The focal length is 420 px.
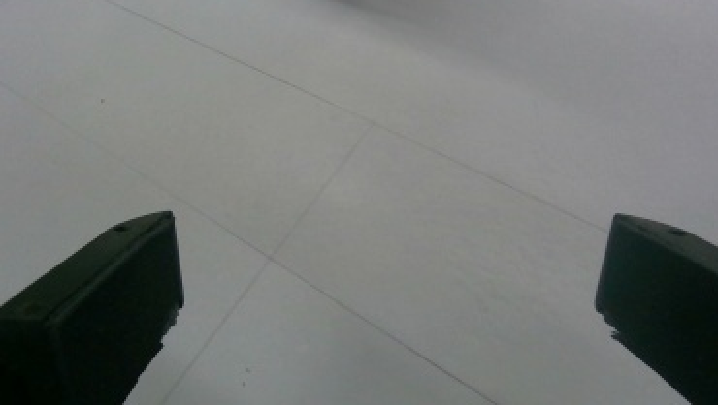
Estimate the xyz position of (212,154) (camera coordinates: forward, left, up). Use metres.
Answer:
(0.232, 0.082, 0.027)

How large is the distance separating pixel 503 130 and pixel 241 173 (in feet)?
0.462

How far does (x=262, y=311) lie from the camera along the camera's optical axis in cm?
19.1

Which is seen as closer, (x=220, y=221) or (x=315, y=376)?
(x=315, y=376)

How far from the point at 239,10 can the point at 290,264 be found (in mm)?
188

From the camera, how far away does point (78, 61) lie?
276mm

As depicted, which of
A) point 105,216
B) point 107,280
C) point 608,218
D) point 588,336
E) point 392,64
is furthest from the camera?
point 392,64

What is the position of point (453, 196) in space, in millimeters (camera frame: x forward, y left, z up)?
(209, -46, 3)

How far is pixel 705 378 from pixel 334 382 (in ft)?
0.435

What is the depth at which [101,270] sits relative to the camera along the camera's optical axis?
0.216 feet

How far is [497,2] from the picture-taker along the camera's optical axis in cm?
26.7

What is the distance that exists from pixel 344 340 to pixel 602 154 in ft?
0.512

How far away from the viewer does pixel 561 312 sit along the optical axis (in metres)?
0.180

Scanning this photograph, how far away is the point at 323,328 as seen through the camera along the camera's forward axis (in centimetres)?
18.5

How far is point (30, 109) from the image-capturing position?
26.0 cm

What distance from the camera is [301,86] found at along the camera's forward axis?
24.9cm

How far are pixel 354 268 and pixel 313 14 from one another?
6.93 inches

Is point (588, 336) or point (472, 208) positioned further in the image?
point (472, 208)

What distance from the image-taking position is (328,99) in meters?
0.242

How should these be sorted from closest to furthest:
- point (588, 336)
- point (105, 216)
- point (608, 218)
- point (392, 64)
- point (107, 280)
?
point (107, 280) → point (588, 336) → point (608, 218) → point (105, 216) → point (392, 64)

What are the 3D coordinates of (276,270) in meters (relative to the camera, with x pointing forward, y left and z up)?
(0.199, 0.039, -0.032)

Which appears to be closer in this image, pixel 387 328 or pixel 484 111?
pixel 387 328

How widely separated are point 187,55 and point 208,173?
95 millimetres
